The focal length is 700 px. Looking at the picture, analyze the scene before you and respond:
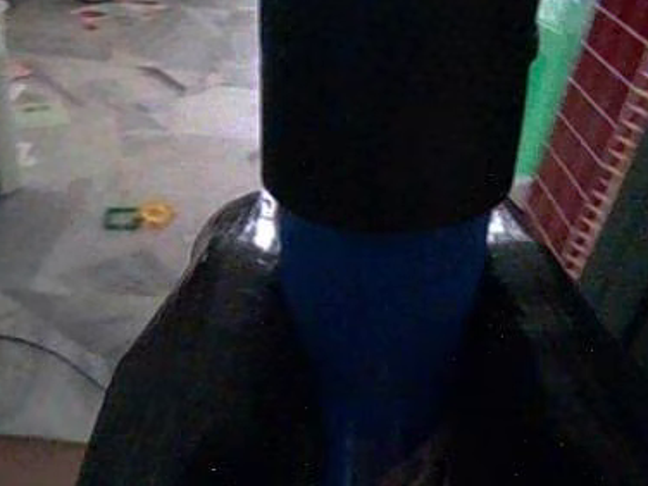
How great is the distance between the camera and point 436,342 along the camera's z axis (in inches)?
2.76

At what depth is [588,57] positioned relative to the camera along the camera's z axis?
821 millimetres

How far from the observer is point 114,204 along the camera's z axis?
4.563ft

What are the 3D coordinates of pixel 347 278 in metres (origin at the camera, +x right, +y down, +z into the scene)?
(0.002, 0.003, 0.065)

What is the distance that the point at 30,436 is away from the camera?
969 mm

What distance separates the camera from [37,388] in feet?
3.370

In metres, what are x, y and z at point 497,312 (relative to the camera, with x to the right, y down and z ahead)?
(0.017, 0.007, 0.071)

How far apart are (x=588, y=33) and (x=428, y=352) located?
0.850m

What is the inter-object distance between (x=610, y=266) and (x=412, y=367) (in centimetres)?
84.9

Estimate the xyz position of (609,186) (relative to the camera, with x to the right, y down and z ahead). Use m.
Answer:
(0.317, -0.064, 0.793)

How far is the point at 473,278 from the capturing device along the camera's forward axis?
6.9 cm

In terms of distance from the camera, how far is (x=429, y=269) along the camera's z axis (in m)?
0.064

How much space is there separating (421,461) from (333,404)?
0.045 feet

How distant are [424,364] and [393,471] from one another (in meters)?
0.015

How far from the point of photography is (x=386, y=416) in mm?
74

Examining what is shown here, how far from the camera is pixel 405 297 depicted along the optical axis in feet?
0.215
